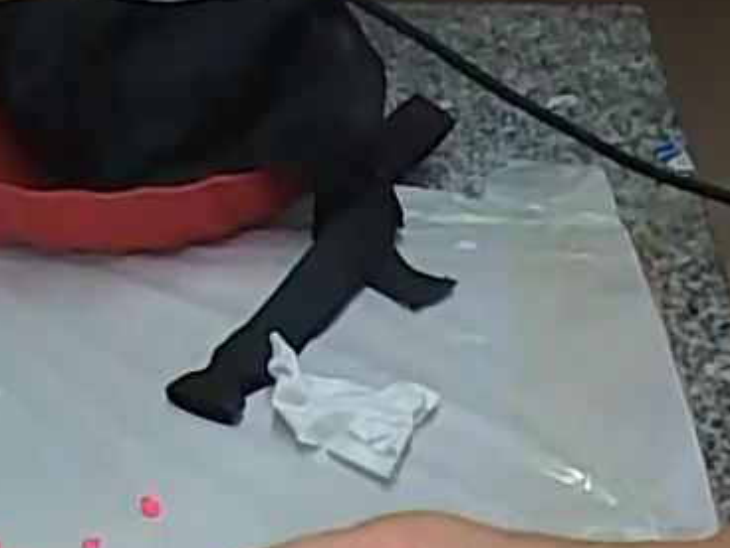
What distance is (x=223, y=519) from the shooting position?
1.290 ft

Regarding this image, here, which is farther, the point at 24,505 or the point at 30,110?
the point at 30,110

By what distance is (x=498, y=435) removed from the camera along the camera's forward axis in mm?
430

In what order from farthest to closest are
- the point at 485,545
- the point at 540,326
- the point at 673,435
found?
1. the point at 540,326
2. the point at 673,435
3. the point at 485,545

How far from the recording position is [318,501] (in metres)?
0.40

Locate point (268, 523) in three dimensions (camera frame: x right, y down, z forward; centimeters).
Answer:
(-3.4, 8.7, 39.5)

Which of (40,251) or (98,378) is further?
(40,251)

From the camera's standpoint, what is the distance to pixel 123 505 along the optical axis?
0.40 meters

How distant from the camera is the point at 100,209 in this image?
503 mm

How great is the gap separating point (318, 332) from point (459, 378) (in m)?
0.07

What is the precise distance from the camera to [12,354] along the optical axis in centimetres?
47.7

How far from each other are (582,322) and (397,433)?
0.13 m

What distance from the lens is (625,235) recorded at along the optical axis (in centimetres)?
56.1

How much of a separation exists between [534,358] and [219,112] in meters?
0.18

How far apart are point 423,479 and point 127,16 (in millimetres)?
256

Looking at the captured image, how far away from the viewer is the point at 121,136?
0.53 meters

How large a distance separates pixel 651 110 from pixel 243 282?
0.30 metres

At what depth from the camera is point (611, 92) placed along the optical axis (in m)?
0.73

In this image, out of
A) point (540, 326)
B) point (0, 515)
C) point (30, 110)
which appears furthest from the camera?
point (30, 110)

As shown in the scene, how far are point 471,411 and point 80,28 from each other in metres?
0.25

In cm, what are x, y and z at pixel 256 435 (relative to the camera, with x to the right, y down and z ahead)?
(-4.2, 6.2, 43.5)

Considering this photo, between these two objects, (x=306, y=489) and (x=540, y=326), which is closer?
(x=306, y=489)

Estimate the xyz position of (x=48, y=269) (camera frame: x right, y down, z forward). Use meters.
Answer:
(-0.149, -0.002, 0.533)
